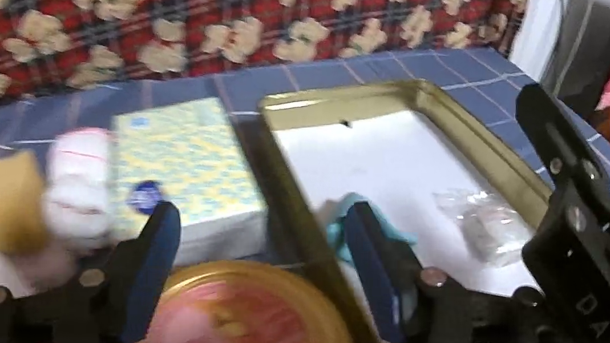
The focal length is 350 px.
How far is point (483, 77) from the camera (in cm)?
47.4
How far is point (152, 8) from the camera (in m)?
0.369
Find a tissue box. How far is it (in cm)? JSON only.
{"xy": [181, 153], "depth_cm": 23.4}
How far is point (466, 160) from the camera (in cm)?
30.2
